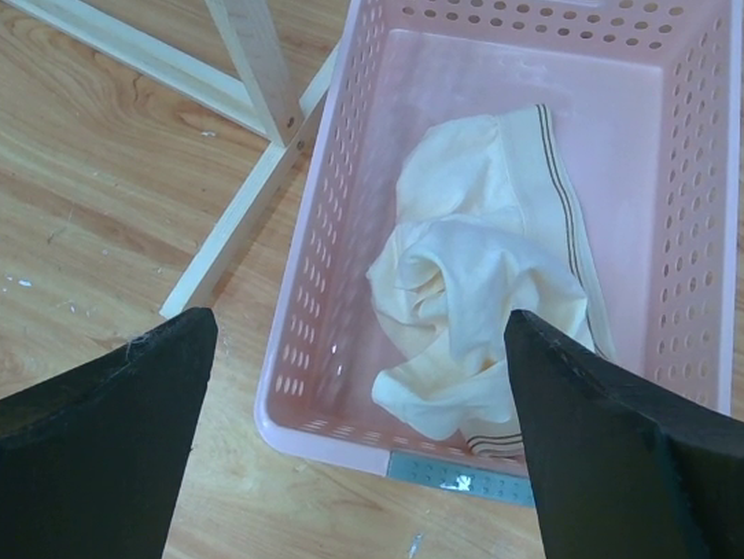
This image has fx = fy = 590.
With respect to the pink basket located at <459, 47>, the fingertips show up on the left side of the frame.
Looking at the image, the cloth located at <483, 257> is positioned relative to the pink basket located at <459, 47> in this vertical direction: down.
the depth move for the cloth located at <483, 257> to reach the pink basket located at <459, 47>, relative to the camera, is farther
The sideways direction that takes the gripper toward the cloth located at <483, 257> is right.
